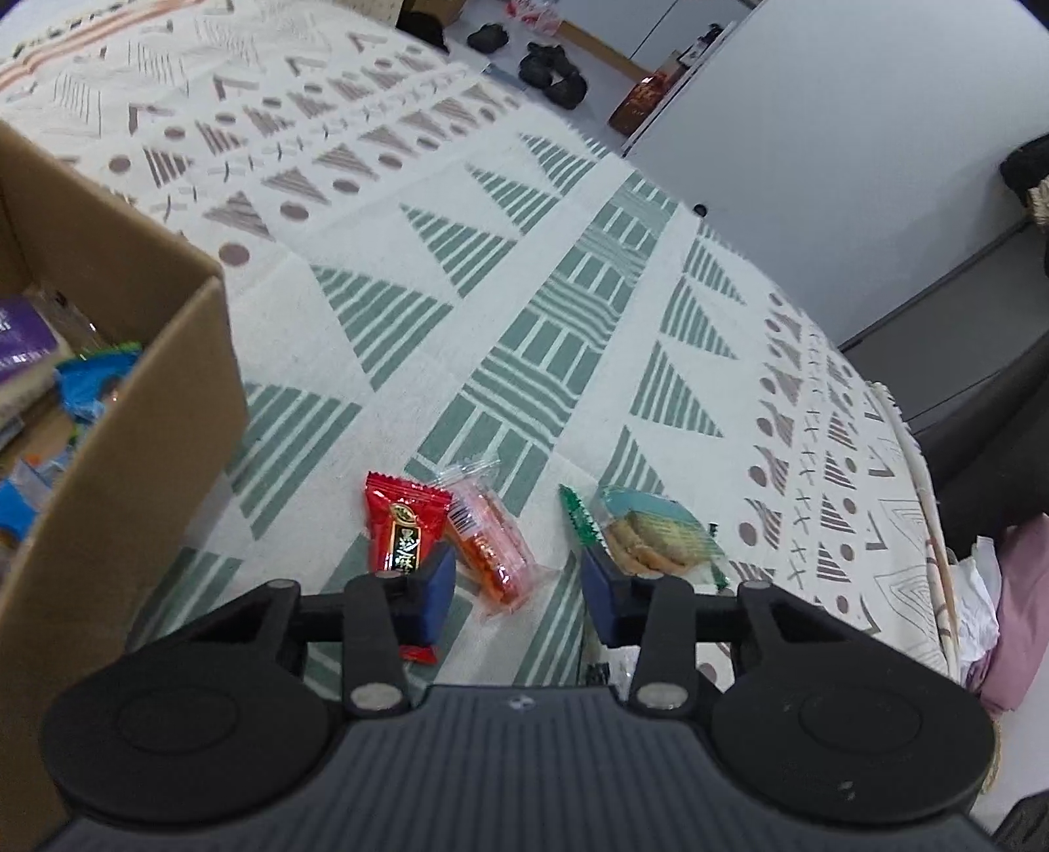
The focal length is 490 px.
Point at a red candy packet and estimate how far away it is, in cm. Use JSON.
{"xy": [406, 513], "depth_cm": 17.3}
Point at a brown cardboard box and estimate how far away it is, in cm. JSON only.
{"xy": [155, 457], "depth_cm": 9.2}
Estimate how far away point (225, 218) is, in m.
0.201
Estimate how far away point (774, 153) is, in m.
1.013
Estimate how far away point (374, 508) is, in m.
0.171
